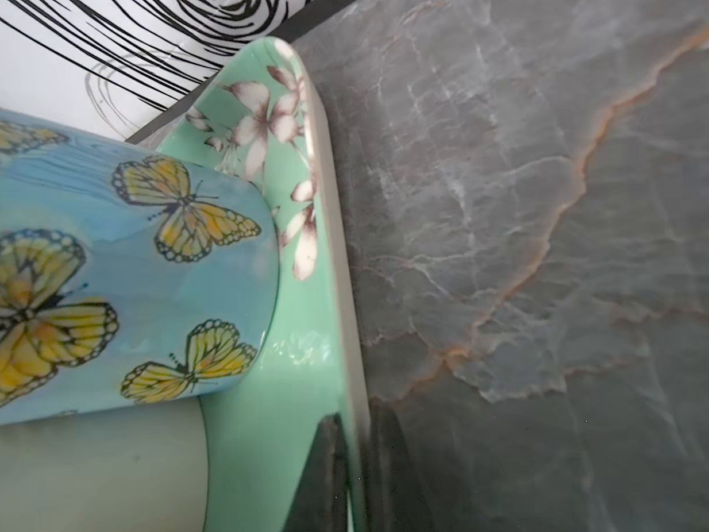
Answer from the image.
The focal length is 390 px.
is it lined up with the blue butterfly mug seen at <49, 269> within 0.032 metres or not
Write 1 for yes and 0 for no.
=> 0
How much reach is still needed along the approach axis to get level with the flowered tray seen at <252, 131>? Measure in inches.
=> ~3.9 inches
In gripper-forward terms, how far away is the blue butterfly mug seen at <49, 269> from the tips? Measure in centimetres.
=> ~0.8 centimetres
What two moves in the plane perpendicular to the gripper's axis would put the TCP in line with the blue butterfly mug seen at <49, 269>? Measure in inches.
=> left 2.6 inches / up 1.6 inches
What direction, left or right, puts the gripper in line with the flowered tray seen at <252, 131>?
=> left
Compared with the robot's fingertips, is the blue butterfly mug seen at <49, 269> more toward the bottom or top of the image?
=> top
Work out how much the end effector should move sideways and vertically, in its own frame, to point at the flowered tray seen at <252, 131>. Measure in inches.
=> left 1.6 inches / up 1.7 inches
